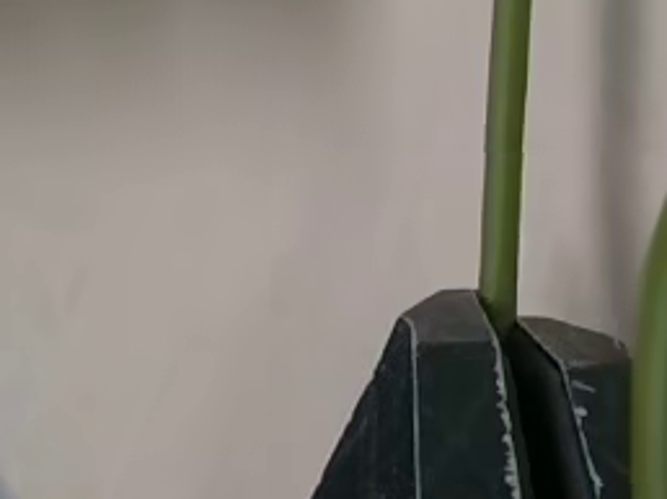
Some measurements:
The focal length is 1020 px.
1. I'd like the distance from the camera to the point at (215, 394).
Seen from the camera, the point at (215, 394) lies at a depth of 14.1 centimetres.
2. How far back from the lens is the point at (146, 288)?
The point at (146, 288) lies at roughly 14.8 centimetres from the camera.
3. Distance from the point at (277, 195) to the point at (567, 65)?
The point at (567, 65) and the point at (277, 195) are 4.1 centimetres apart.
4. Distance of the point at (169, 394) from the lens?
The picture puts the point at (169, 394) at a depth of 14.6 centimetres.
